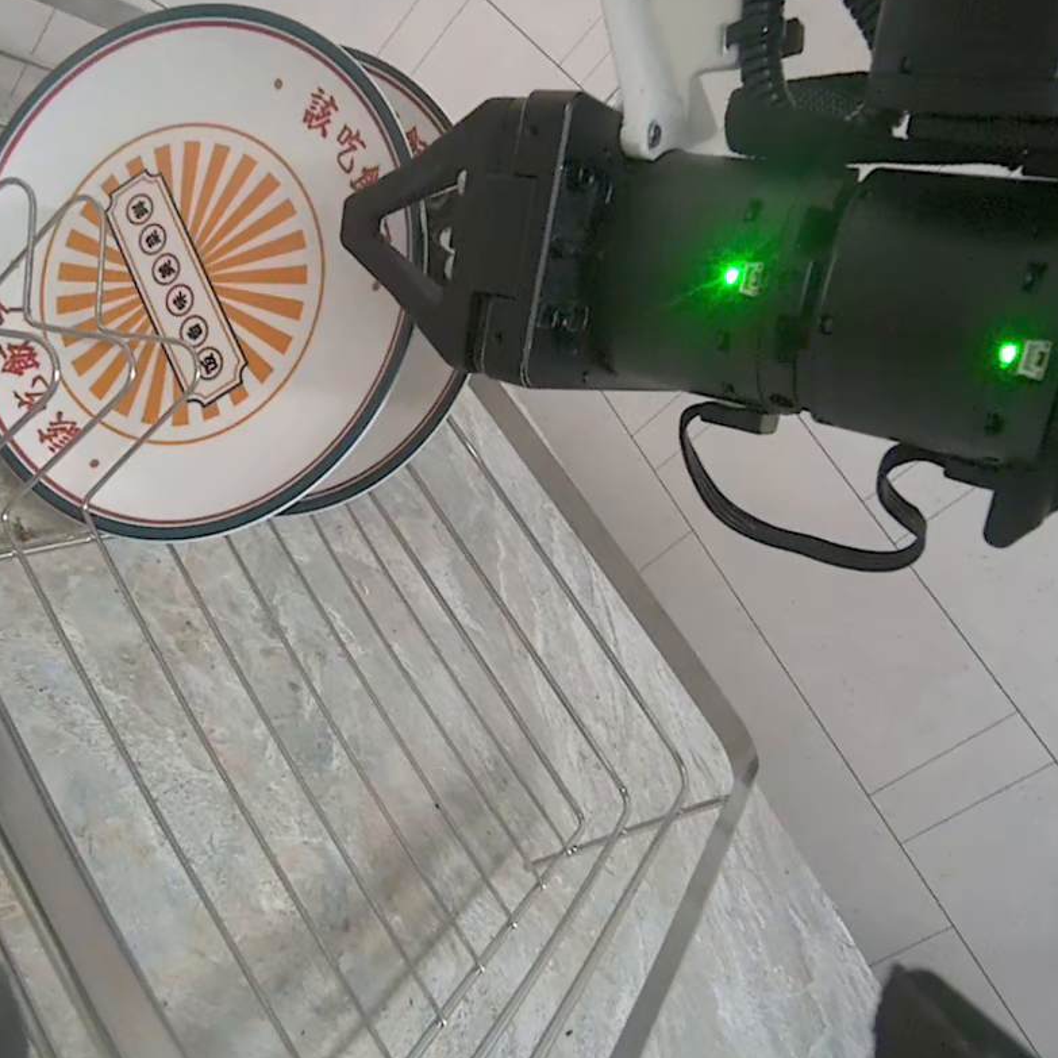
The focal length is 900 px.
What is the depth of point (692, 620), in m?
0.786
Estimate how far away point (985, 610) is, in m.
0.665
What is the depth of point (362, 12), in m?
0.620
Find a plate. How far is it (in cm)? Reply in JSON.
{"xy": [184, 347], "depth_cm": 32.8}
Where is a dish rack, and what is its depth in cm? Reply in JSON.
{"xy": [311, 787], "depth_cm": 35.9}
